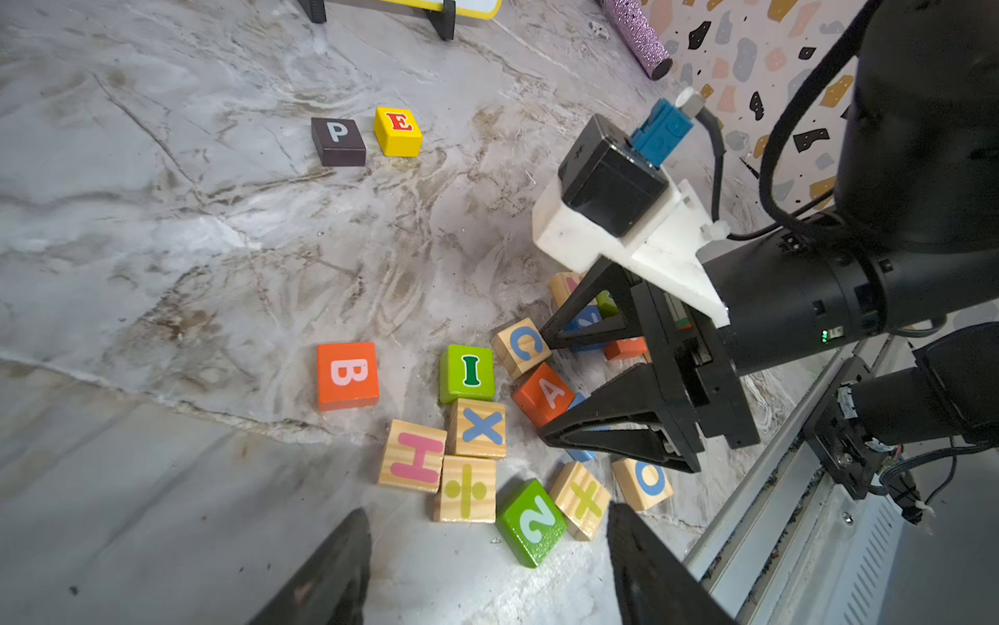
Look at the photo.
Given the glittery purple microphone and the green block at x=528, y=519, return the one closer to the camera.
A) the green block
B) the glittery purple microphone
A) the green block
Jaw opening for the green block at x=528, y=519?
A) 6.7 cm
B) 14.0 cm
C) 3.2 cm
C) 3.2 cm
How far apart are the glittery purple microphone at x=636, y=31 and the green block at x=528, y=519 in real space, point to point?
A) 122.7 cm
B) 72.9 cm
B) 72.9 cm
